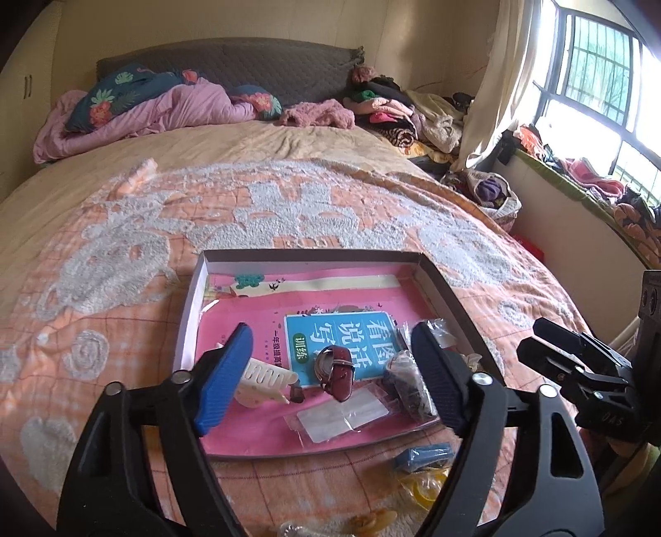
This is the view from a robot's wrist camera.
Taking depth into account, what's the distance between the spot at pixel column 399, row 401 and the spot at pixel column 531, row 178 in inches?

73.7 inches

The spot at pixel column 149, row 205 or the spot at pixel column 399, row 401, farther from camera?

The spot at pixel column 149, row 205

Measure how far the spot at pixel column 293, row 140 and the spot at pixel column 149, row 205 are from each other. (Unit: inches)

26.2 inches

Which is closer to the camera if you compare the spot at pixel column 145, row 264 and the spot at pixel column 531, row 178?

The spot at pixel column 145, row 264

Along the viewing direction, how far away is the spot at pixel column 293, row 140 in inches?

35.8 inches

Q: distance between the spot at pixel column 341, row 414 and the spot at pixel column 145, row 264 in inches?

12.0 inches

